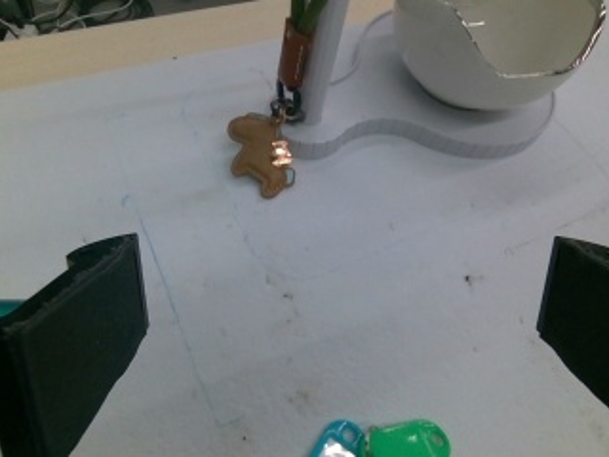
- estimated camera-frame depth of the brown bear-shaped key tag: 27.0 cm.
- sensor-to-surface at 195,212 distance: 25.6 cm.
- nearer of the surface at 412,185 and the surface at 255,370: The surface at 255,370.
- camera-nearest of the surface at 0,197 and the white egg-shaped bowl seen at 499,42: The surface at 0,197.
